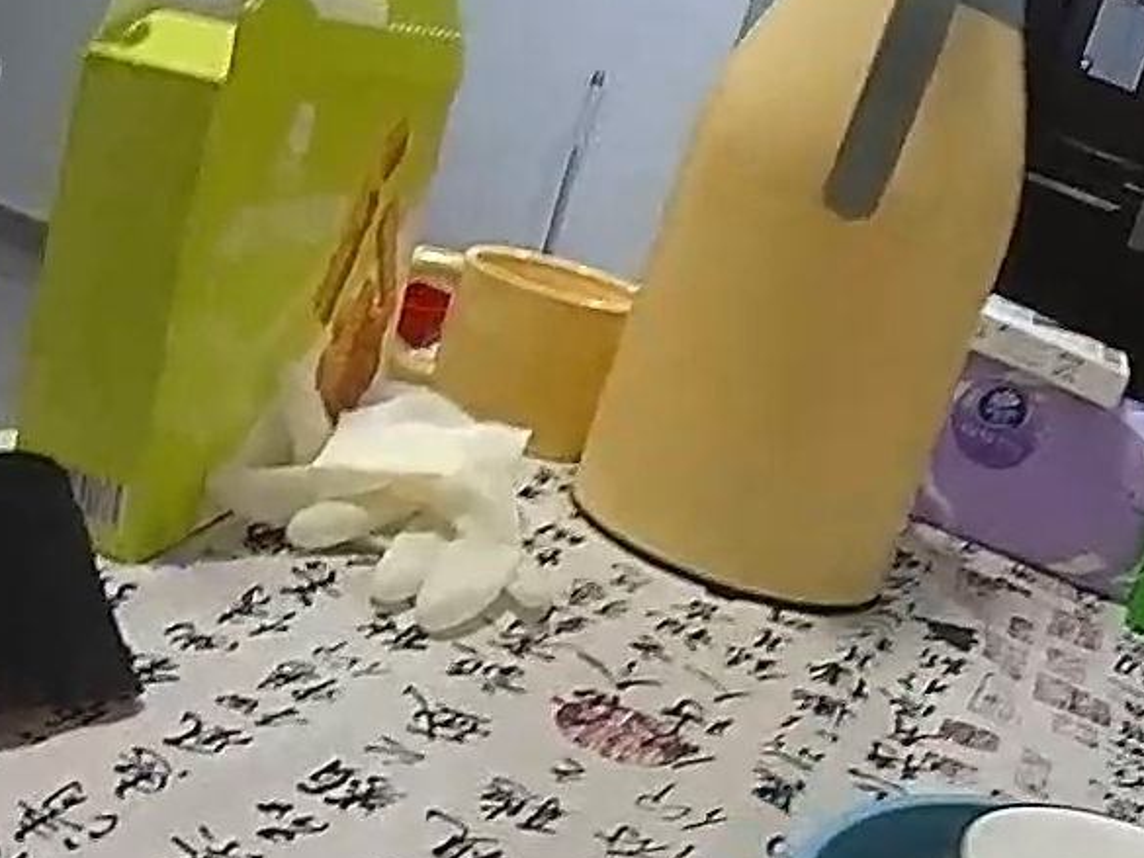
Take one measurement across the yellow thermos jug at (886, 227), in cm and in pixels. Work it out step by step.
Actual size ≈ 13.9 cm
Endpoints: (684, 156), (999, 267)
Size in pixels = √((999 - 684)² + (267 - 156)²) = 334 px
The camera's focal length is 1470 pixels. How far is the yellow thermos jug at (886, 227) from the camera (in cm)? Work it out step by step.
Depth = focal length × actual size / size in pixels = 1470 × 13.9 / 334 = 61.2 cm
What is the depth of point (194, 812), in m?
0.335
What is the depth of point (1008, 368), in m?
0.772
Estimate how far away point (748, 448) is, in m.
0.589
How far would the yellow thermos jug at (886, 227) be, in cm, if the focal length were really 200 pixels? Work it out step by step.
Depth = focal length × actual size / size in pixels = 200 × 13.9 / 334 = 8.3 cm
